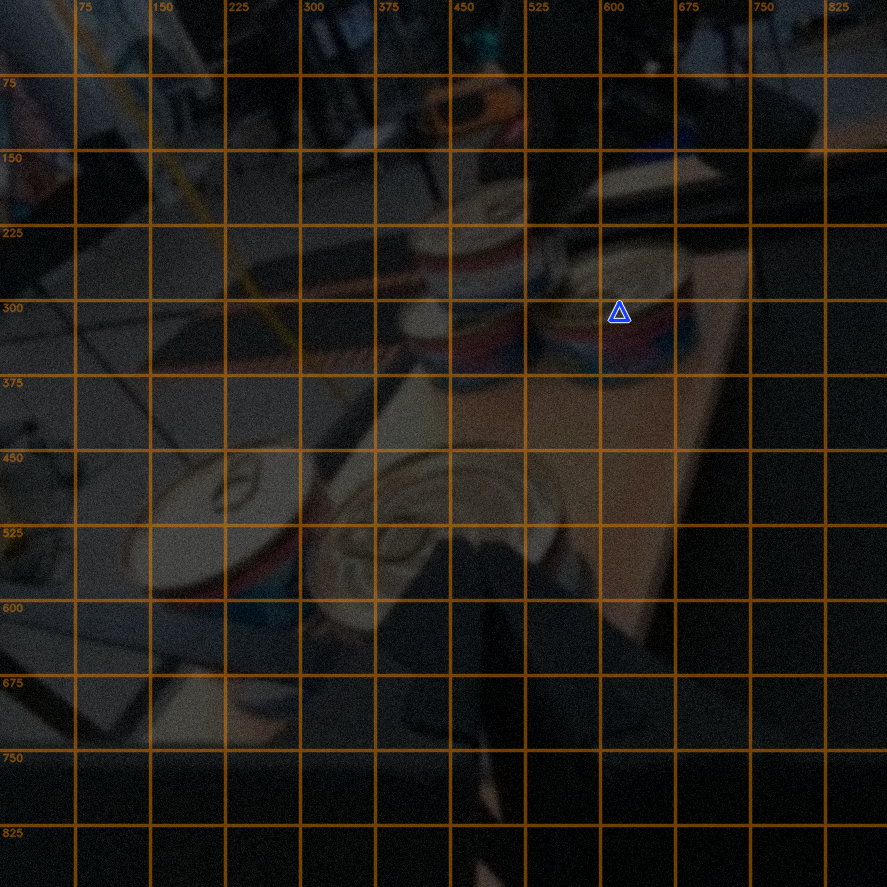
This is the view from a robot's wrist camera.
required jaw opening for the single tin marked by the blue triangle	8 cm
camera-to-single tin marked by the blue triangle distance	41 cm
